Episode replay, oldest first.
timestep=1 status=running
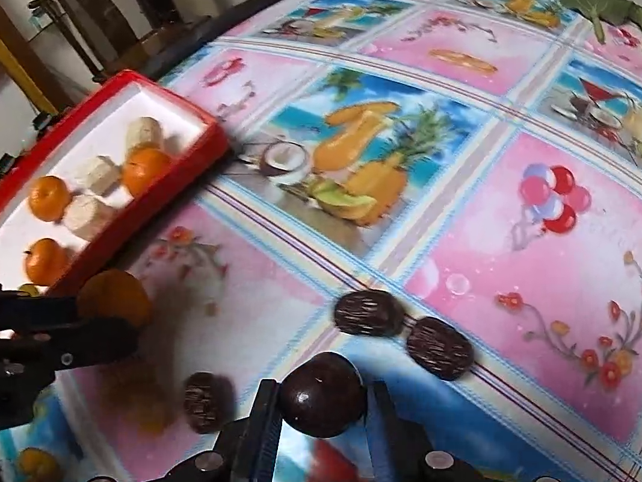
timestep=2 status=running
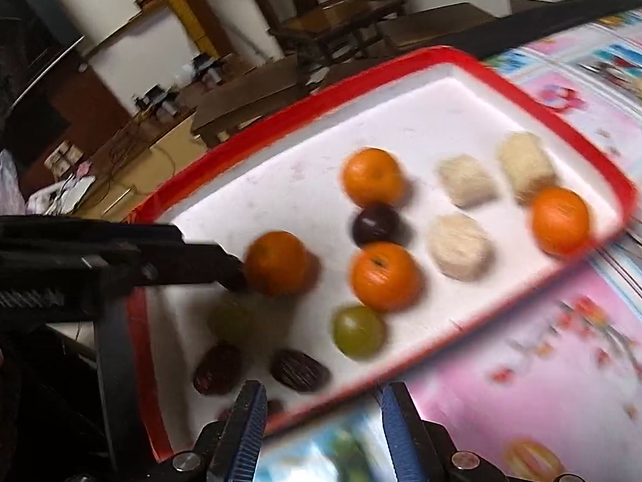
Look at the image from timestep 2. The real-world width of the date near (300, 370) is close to 1.9 cm.
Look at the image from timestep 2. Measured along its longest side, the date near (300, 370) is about 3.0 cm.
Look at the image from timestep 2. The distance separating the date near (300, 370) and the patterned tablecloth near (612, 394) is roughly 15.6 cm.
